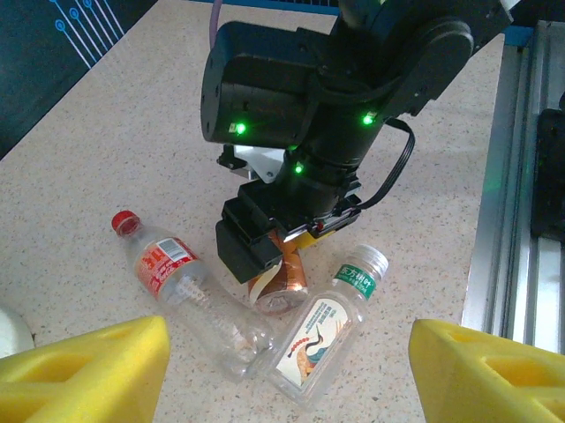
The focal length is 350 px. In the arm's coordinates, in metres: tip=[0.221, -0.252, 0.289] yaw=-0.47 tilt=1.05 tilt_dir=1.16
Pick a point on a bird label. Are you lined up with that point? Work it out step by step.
Bird label: pixel (327, 331)
Where the gripper would land if it went straight down: (317, 403)
Error right in the image ≈ 0.012 m
Error up in the image ≈ 0.054 m
Image right, in the arm's axes = (cos(yaw), sin(yaw)) = (cos(-0.47), sin(-0.47)) = (0.892, -0.453)
Image up, in the arm's axes = (-sin(yaw), cos(yaw)) = (0.453, 0.892)
Move = error right × image right + error up × image up = 0.012 × (0.892, -0.453) + 0.054 × (0.453, 0.892) = (0.035, 0.043) m
Goal = tip + move = (0.221, -0.252) + (0.035, 0.043) = (0.256, -0.209) m
Length of the move = √(0.035² + 0.043²) = 0.055 m
Lined up (within 0.02 m)? 0.055 ≥ 0.02, so no
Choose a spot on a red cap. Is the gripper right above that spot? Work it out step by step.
Red cap: pixel (125, 223)
Where the gripper would land if it went straight down: (317, 403)
Error right in the image ≈ -0.220 m
Error up in the image ≈ 0.186 m
Image right, in the arm's axes = (cos(yaw), sin(yaw)) = (cos(-0.47), sin(-0.47)) = (0.892, -0.453)
Image up, in the arm's axes = (-sin(yaw), cos(yaw)) = (0.453, 0.892)
Move = error right × image right + error up × image up = -0.220 × (0.892, -0.453) + 0.186 × (0.453, 0.892) = (-0.112, 0.266) m
Goal = tip + move = (0.221, -0.252) + (-0.112, 0.266) = (0.109, 0.014) m
Length of the move = √((-0.112)² + 0.266²) = 0.289 m
Lined up (within 0.02 m)? 0.289 ≥ 0.02, so no
